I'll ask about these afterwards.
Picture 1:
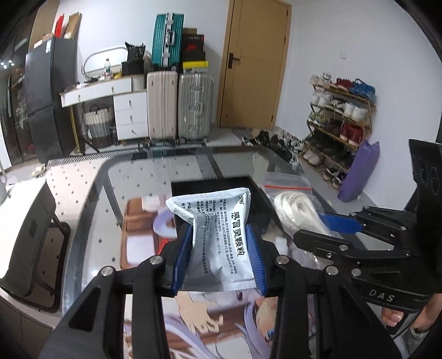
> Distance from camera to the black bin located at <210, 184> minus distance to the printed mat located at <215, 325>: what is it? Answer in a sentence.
The distance from the camera to the black bin located at <210, 184> exceeds that to the printed mat located at <215, 325> by 0.18 metres.
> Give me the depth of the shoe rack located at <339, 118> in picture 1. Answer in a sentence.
The z-distance from the camera to the shoe rack located at <339, 118> in picture 1 is 1.23 metres.
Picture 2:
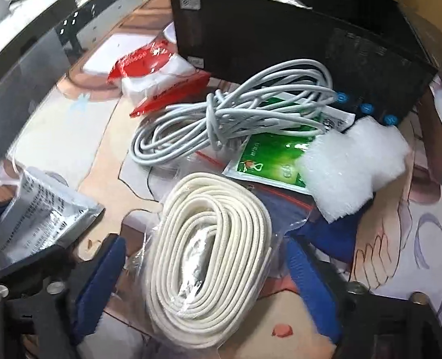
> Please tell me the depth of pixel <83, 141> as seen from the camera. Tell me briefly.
The camera sees pixel <83, 141> at a depth of 0.15 metres.
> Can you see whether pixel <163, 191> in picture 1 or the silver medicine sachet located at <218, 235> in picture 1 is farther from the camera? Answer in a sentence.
Of pixel <163, 191> in picture 1 and the silver medicine sachet located at <218, 235> in picture 1, the more distant from the viewpoint is pixel <163, 191> in picture 1.
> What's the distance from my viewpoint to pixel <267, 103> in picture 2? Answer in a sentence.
Pixel <267, 103> in picture 2 appears at a camera distance of 0.15 metres.
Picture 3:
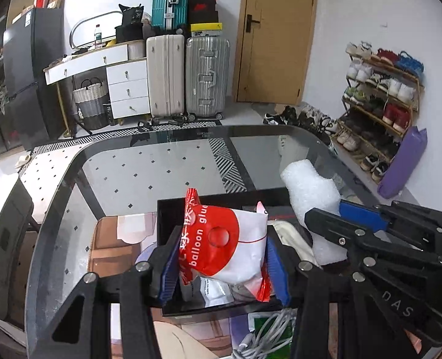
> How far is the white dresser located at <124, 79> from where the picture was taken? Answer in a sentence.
The distance from the camera to the white dresser located at <124, 79> comes out to 1.21 metres.
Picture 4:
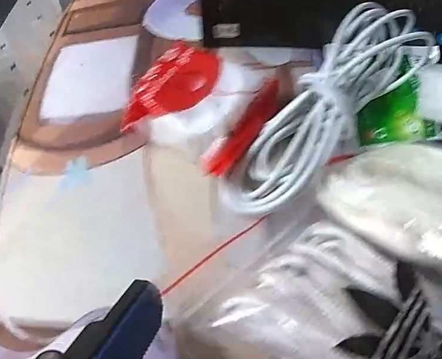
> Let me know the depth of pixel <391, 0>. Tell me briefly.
The depth of pixel <391, 0> is 0.16 metres.
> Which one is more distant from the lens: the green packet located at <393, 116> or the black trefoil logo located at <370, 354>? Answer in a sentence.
Given the green packet located at <393, 116> and the black trefoil logo located at <370, 354>, the farther one from the lens is the green packet.
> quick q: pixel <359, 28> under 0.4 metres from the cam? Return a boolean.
true
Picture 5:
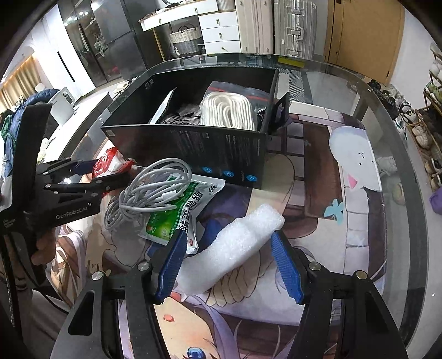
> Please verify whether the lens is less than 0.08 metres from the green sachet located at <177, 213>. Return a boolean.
false
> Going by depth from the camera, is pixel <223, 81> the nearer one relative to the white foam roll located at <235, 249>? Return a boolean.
false
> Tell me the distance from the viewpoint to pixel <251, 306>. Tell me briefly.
Measured from the camera, pixel <251, 306> is 0.12 metres away.
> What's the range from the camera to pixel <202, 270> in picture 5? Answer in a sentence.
In camera coordinates, pixel <202, 270> in picture 5 has a depth of 0.11 metres.
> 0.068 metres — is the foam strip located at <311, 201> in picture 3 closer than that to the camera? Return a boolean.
false
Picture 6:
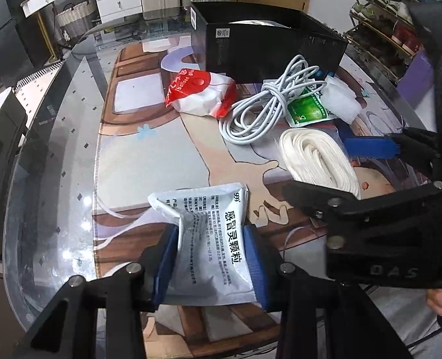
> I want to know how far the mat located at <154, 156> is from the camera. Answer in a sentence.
The camera is separated from the mat located at <154, 156> by 0.16 metres.
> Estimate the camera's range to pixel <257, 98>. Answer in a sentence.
From the look of it, pixel <257, 98> is 0.17 metres from the camera.
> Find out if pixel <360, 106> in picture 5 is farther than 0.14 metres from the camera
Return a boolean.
true
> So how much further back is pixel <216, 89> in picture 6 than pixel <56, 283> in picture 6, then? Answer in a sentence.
Compared with pixel <56, 283> in picture 6, pixel <216, 89> in picture 6 is farther from the lens by 0.07 metres.
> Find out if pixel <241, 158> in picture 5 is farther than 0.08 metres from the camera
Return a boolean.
true
